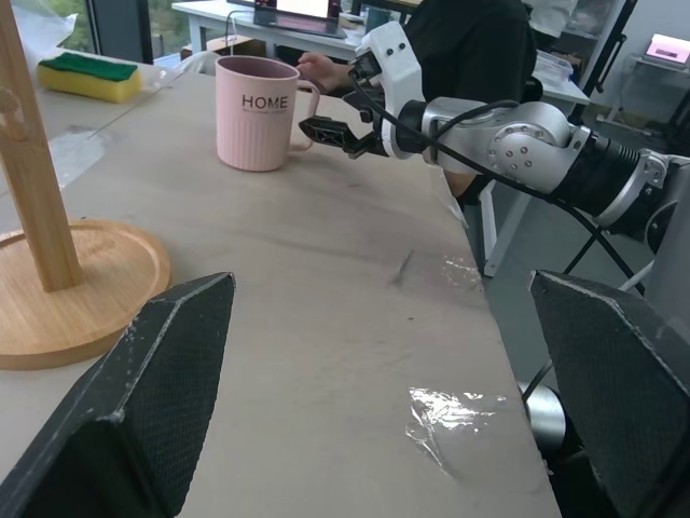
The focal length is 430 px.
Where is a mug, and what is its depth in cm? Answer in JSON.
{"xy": [257, 89], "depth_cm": 38.9}
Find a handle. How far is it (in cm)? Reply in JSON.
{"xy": [298, 148], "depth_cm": 50.2}
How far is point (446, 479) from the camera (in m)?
0.217
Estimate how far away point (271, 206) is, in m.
0.392
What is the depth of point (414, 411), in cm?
24.5
